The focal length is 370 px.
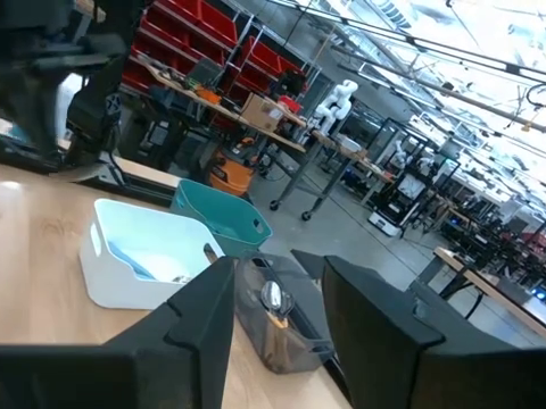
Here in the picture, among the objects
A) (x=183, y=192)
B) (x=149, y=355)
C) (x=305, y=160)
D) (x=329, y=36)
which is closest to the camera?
(x=149, y=355)

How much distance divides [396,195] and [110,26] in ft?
18.327

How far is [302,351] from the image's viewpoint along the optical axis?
526mm

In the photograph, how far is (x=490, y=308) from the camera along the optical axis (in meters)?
3.421

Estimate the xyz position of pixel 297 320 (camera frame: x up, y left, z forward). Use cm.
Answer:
(-21.2, -4.3, 67.1)

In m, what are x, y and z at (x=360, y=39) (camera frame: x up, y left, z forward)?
(2.532, -1.318, 5.717)

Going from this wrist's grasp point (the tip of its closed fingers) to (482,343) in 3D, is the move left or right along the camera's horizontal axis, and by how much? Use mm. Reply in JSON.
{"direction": "right", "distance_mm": 32}

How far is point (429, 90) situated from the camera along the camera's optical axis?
18.574 feet

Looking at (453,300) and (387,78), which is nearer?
(453,300)

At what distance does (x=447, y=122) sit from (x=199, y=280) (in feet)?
20.576

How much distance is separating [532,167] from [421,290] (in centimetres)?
361.0

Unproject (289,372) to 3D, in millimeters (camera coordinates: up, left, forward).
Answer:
(-249, -23, 545)

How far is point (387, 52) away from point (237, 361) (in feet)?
19.800

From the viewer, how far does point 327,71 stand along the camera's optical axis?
5845 millimetres

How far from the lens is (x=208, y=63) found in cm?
357.6

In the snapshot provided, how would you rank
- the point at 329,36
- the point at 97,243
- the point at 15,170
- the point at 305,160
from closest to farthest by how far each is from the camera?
1. the point at 97,243
2. the point at 15,170
3. the point at 305,160
4. the point at 329,36

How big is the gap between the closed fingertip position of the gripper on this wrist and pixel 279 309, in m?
0.567

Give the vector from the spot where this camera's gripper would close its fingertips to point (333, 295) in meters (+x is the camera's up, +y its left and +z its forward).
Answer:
(-0.005, -0.014, -0.014)

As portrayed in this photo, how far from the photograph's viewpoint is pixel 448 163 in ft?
18.198

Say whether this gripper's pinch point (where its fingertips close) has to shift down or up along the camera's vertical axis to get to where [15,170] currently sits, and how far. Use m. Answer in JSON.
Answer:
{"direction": "up", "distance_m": 0.074}

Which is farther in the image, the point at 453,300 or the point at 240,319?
the point at 453,300

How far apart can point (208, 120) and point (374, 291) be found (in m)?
3.624

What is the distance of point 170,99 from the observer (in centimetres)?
330.9

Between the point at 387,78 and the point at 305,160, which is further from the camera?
the point at 387,78

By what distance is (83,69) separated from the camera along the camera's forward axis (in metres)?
0.332

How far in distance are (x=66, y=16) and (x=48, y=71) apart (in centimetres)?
5.2

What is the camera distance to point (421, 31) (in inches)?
200.62
